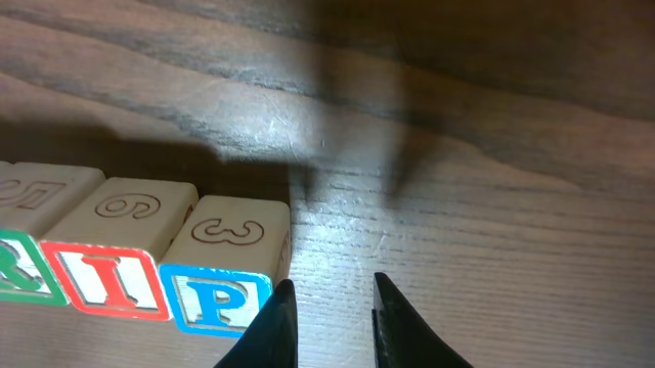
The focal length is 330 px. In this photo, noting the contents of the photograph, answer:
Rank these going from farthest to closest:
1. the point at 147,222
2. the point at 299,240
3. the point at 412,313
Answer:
the point at 299,240
the point at 147,222
the point at 412,313

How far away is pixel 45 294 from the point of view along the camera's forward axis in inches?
3.71

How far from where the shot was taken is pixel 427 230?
11.0 centimetres

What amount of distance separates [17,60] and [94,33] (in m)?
0.03

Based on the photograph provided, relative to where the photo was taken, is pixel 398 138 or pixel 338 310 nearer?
pixel 398 138

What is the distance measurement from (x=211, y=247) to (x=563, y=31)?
0.10 metres

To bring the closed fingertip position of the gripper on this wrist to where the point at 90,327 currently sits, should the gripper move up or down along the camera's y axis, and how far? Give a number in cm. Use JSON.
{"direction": "down", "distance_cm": 3.5}

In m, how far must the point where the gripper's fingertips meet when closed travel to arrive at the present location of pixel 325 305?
0.04

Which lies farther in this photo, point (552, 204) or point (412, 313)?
point (552, 204)

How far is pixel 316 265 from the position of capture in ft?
0.40

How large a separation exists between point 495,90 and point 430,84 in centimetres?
1.7

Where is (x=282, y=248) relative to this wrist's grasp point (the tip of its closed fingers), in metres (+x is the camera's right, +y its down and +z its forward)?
(-0.012, -0.015, 0.003)

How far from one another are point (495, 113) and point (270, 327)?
0.249 ft

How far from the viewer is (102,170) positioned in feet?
0.35

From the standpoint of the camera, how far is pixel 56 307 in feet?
0.49

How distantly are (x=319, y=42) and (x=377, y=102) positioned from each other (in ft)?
0.07

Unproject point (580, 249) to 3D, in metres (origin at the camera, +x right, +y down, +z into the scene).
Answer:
(0.085, 0.023, 0.109)

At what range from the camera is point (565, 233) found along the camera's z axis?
0.11 metres

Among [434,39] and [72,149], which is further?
[72,149]

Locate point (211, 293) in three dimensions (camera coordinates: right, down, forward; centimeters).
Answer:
(-3.0, 3.0, 8.9)

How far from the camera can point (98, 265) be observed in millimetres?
86

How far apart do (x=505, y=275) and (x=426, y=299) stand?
30mm

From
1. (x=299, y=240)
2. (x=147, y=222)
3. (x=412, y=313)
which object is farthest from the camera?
(x=299, y=240)

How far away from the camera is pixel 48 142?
0.335 feet

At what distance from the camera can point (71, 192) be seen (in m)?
0.10

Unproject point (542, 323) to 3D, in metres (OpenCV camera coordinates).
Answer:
(0.087, 0.056, 0.131)

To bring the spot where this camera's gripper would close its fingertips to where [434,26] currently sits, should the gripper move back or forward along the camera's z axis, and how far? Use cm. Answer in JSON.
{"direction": "back", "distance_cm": 1.8}
